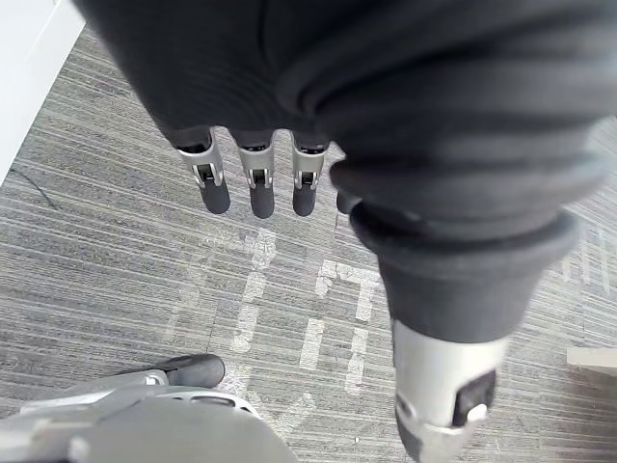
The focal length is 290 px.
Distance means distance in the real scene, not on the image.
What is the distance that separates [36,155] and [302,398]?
0.73 metres

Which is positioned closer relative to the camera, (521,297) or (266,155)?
(521,297)

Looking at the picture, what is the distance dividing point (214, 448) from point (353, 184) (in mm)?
176

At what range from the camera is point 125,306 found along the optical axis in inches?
22.46

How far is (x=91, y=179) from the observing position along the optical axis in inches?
23.30

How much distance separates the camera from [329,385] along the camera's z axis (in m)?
0.66

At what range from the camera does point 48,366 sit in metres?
0.52

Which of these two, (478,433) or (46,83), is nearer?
(46,83)

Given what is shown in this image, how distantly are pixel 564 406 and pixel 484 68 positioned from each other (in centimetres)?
117.8

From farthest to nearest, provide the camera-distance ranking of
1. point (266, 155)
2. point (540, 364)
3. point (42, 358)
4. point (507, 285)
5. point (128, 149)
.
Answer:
point (540, 364) > point (128, 149) > point (42, 358) > point (266, 155) > point (507, 285)

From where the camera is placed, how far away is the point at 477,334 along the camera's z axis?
6.4 cm

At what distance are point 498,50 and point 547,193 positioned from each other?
26 mm

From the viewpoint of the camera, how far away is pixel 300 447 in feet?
2.01

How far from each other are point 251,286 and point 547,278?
2.981ft

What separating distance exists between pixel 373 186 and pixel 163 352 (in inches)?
25.36

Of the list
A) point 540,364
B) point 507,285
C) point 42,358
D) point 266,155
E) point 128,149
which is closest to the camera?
point 507,285

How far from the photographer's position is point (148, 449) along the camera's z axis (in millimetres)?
155

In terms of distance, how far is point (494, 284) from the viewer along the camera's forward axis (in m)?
0.06

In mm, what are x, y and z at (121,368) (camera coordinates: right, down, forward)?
(-365, 244, 548)

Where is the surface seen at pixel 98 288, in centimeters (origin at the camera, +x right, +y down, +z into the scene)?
(-41.8, 9.6, 56.3)

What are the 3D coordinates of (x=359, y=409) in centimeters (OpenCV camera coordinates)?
(9.9, 39.1, 66.9)

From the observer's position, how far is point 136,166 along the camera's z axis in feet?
2.04

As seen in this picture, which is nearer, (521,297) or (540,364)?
(521,297)
